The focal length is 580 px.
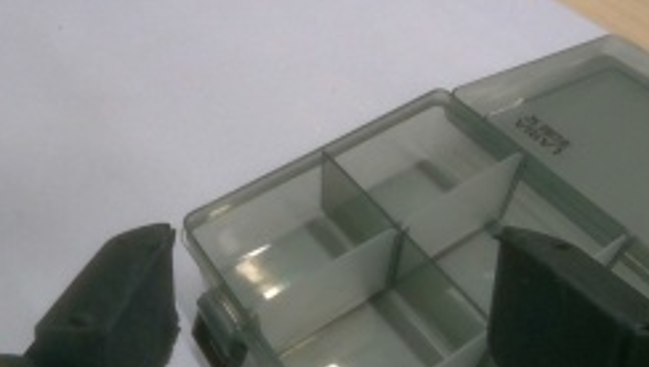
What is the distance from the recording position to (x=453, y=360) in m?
0.178

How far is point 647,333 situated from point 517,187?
0.595 feet

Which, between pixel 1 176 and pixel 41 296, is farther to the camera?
pixel 1 176

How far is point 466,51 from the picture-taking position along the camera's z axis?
0.347 meters

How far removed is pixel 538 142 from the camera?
0.281m

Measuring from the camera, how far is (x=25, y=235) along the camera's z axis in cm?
25.1

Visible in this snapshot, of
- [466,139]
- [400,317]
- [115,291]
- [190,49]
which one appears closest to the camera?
[115,291]

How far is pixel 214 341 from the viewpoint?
20.5 centimetres

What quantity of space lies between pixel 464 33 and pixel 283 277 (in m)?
0.202

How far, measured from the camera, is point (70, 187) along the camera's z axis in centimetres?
27.0

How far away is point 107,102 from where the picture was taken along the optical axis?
310 mm

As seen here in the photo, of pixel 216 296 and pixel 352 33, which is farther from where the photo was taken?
pixel 352 33

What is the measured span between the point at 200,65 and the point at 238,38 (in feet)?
0.104

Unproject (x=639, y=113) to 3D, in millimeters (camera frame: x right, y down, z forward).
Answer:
(157, -35, 305)

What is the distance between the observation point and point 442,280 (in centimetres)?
19.8

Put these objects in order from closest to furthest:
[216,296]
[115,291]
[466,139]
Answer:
1. [115,291]
2. [216,296]
3. [466,139]

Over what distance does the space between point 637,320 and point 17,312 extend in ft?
0.747

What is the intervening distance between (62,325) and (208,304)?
134 mm

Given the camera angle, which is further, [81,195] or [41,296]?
[81,195]

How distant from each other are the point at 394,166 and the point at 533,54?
134 mm

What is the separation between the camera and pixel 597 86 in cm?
31.4

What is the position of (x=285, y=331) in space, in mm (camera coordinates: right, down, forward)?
(-14, 53, 205)

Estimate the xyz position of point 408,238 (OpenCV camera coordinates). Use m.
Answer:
(0.029, 0.020, 0.208)
